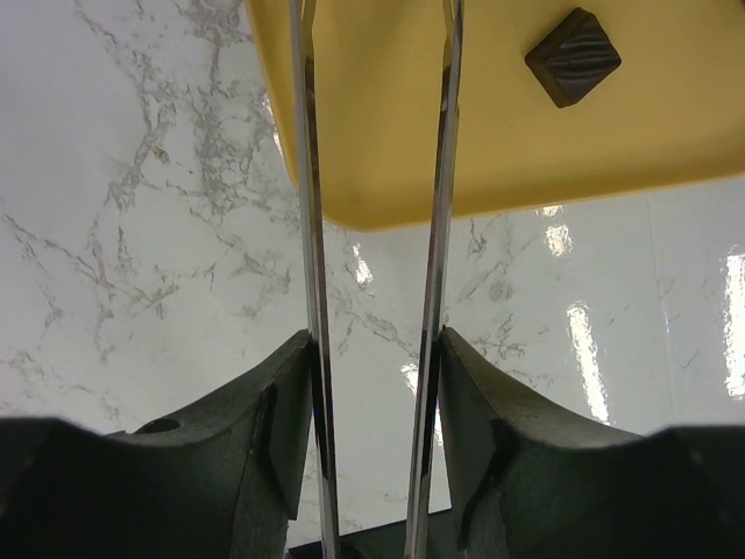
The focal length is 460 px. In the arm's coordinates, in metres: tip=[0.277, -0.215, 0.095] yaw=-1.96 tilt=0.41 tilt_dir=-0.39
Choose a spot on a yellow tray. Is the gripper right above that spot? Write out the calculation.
Yellow tray: pixel (664, 121)
Where the gripper would land: (375, 240)
Offset right in the picture ≈ 0.125 m
Offset up in the picture ≈ 0.057 m
Picture right, in the arm's axes = (cos(yaw), sin(yaw)) = (cos(-1.96), sin(-1.96)) = (-0.379, -0.925)
Picture up, in the arm's axes = (-sin(yaw), cos(yaw)) = (0.925, -0.379)
Move = offset right × picture right + offset up × picture up = 0.125 × (-0.379, -0.925) + 0.057 × (0.925, -0.379) = (0.005, -0.137) m
New position = tip + move = (0.277, -0.215) + (0.005, -0.137) = (0.282, -0.352) m
Length of the move = √(0.005² + (-0.137)²) = 0.137 m
Lined up (within 0.02 m)? 0.137 ≥ 0.02, so no
